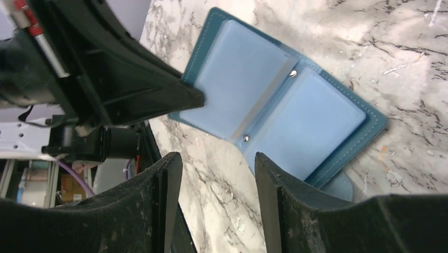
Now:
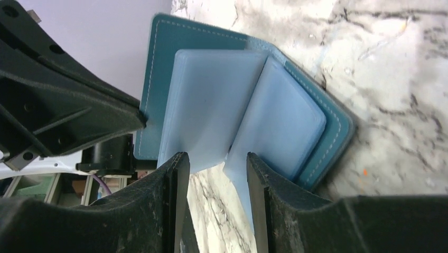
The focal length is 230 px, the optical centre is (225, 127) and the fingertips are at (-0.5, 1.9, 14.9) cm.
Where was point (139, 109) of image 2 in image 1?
[195, 88]
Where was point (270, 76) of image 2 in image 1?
[305, 80]
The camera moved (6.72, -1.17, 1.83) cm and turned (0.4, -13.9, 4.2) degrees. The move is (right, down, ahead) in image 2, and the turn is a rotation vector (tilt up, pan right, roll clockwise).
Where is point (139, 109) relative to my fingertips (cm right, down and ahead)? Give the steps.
Match in image 1: (195, 88)
Lens distortion: small
With the camera's turn undone = (195, 88) rotated by (-0.4, 13.9, -4.2) degrees = (248, 90)
Shift in x = 248 - 139 = 109 px
Pixels from centre = 248 - 225 = 23 px
Depth = (focal length · move right - pixels from centre · move ahead) / shift = (230 · 6.72 - 23 · 1.83) / 109 = (1545.6 - 42.09) / 109 = 1503.51 / 109 = 13.8 cm
Right of the camera = (x - centre x) · depth / focal length = (139 - 225) · 13.8 / 230 = -5.2 cm
Down from the camera = (y - centre y) · depth / focal length = (109 - 127) · 13.8 / 230 = -1.1 cm
From the fingertips = (right, down, depth) - fingertips = (-5.2, -1.1, 13.8) - (-0.5, 1.9, 14.9) = (-4.7, -3.0, -1.1) cm
Between the fingers? no
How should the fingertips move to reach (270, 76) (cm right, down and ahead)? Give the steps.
Match in image 1: (305, 80)
Lens distortion: small
With the camera's turn undone = (305, 80) rotated by (-0.4, 13.9, -4.2) degrees = (370, 67)
Shift in x = 370 - 270 = 100 px
Pixels from centre = 370 - 225 = 145 px
Depth = (focal length · move right - pixels from centre · move ahead) / shift = (230 · 6.72 - 145 · 1.83) / 100 = (1545.6 - 265.35) / 100 = 1280.25 / 100 = 12.8 cm
Right of the camera = (x - centre x) · depth / focal length = (270 - 225) · 12.8 / 230 = 2.5 cm
Down from the camera = (y - centre y) · depth / focal length = (76 - 127) · 12.8 / 230 = -2.8 cm
From the fingertips = (right, down, depth) - fingertips = (2.5, -2.8, 12.8) - (-0.5, 1.9, 14.9) = (3.0, -4.7, -2.1) cm
Between the fingers? no
